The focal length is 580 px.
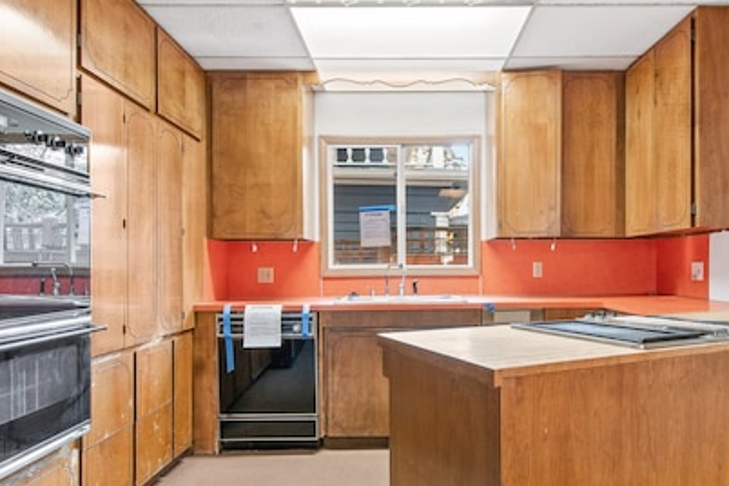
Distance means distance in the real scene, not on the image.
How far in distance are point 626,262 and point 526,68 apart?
5.14 ft

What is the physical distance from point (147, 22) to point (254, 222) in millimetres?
1381

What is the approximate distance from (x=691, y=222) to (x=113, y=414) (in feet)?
9.44

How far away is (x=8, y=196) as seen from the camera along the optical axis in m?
1.74

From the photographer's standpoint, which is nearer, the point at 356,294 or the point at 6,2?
the point at 6,2

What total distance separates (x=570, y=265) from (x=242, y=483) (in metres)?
2.58

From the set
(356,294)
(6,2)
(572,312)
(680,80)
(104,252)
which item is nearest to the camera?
(6,2)

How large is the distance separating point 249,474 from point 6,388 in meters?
1.67

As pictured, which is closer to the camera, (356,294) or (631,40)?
(631,40)

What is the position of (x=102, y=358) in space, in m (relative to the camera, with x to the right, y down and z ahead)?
(-1.06, 0.47, 2.44)

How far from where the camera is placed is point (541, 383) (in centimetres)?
130

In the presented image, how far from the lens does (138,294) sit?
276 centimetres

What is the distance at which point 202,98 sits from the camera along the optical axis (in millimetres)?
3747

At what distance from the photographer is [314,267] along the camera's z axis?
13.7 ft

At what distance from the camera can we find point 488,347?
60.4 inches

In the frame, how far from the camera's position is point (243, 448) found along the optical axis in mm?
3523

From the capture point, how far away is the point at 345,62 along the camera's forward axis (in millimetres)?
3691

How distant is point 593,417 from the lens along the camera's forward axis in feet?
4.47

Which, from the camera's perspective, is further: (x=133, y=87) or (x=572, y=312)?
(x=572, y=312)

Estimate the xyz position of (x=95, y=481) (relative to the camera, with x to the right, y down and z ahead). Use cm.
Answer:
(-108, 96, 242)

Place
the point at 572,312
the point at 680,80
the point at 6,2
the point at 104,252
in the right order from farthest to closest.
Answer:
the point at 572,312 → the point at 680,80 → the point at 104,252 → the point at 6,2

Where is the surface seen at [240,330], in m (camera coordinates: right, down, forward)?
(-0.72, 0.52, 3.46)

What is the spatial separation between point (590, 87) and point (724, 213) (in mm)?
1385
